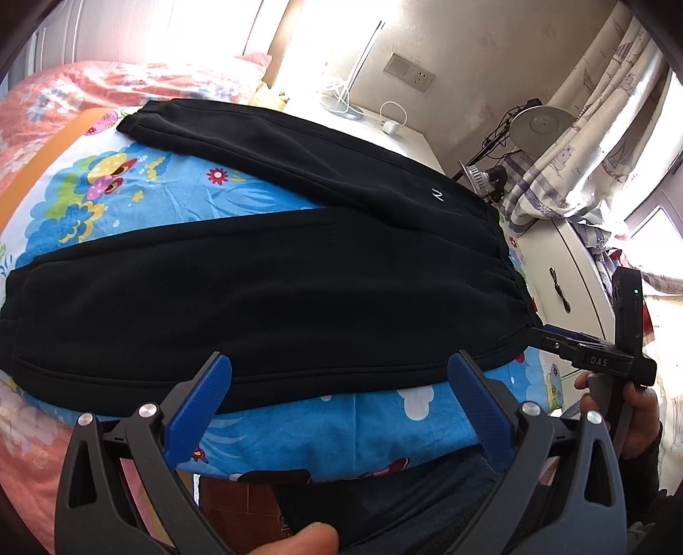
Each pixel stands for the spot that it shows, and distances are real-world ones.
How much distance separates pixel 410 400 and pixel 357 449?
0.09 m

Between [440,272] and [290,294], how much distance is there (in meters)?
0.22

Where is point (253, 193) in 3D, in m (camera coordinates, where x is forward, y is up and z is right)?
(0.331, 0.118, -0.118)

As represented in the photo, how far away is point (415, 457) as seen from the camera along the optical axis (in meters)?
0.24

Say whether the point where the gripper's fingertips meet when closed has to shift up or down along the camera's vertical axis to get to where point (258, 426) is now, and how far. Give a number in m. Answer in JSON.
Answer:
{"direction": "down", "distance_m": 0.093}

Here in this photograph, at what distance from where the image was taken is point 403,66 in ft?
2.14

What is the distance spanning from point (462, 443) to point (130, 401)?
0.37 meters

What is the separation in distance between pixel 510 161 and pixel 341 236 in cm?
87.6

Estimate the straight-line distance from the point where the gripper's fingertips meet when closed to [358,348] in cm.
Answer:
13.7

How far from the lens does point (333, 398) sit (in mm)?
237

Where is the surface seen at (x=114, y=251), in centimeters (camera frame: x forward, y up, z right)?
(20.7, 3.2, -24.7)

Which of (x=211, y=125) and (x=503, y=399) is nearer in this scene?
(x=503, y=399)

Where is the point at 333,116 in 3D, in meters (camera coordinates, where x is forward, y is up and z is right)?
(0.657, 0.476, -0.020)

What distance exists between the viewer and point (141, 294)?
200 mm

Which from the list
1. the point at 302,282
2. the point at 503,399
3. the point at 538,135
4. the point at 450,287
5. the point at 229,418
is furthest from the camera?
the point at 538,135

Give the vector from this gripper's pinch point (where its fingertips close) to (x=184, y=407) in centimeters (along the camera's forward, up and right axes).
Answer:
(-6.0, -0.8, -5.3)

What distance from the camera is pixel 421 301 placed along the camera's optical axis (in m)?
0.32

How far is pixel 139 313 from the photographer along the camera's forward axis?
192 millimetres

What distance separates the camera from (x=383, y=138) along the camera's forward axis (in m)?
0.68

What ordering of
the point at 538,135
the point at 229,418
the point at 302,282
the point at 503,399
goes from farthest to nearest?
the point at 538,135, the point at 302,282, the point at 229,418, the point at 503,399

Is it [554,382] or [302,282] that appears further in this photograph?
[554,382]

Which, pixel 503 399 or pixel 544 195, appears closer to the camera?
pixel 503 399

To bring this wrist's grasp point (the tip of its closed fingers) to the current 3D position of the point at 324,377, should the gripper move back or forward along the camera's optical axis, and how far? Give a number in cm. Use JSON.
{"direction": "forward", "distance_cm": 10.6}

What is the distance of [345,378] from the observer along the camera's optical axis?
9.59 inches

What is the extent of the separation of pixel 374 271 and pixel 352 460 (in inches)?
8.39

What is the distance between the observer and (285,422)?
0.21 m

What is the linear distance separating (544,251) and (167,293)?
790 millimetres
